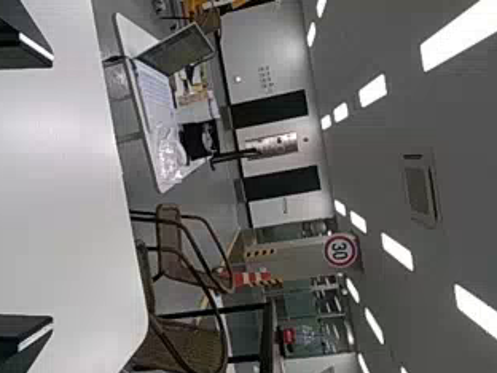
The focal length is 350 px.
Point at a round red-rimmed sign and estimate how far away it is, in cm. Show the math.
Position in the image: (341, 249)
Edges: (325, 251), (357, 251)
Span in the image = 357 − 325 = 32 px
Real span ≈ 42.4 cm
Depth = focal length × real span ÷ span in the image = 350 × 42.4 ÷ 32 = 463.8 cm
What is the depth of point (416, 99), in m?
3.69
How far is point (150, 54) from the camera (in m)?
1.16
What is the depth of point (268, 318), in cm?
184.7
